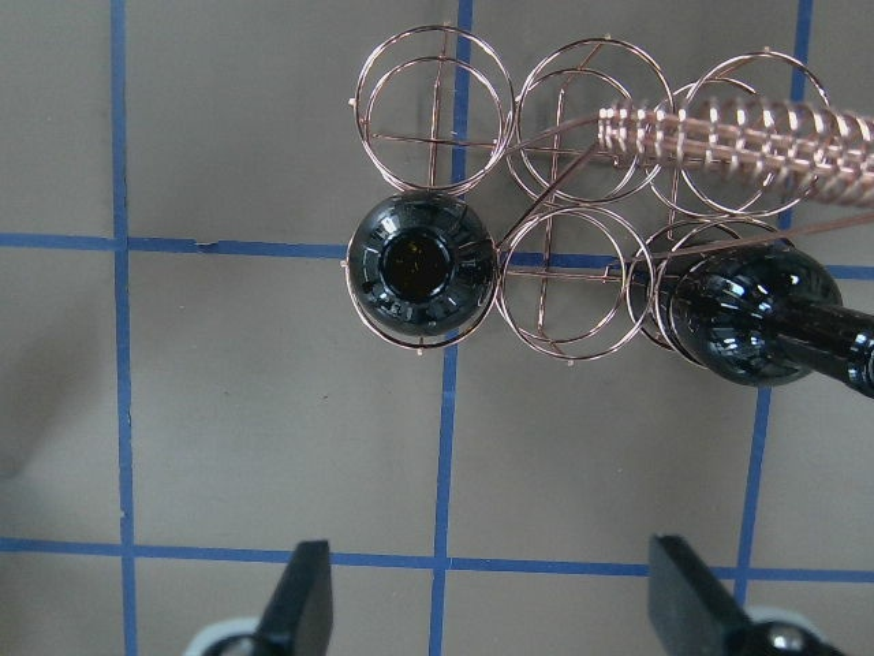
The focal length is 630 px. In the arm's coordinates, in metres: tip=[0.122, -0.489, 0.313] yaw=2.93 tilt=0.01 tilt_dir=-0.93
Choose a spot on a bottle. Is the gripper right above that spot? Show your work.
Bottle: pixel (757, 313)
Where the gripper would land: (461, 370)
Gap right in the picture ≈ 0.132 m
Gap up in the picture ≈ 0.052 m
Picture right, in the arm's axes = (cos(yaw), sin(yaw)) = (cos(2.93), sin(2.93)) = (-0.978, 0.210)
Picture up, in the arm's axes = (-sin(yaw), cos(yaw)) = (-0.210, -0.978)
Move = gap right × picture right + gap up × picture up = 0.132 × (-0.978, 0.210) + 0.052 × (-0.210, -0.978) = (-0.140, -0.023) m
New position = tip + move = (0.122, -0.489) + (-0.140, -0.023) = (-0.018, -0.512) m
Length of the move = √((-0.140)² + (-0.023)²) = 0.142 m
Lined up (within 0.02 m)? 0.142 ≥ 0.02, so no
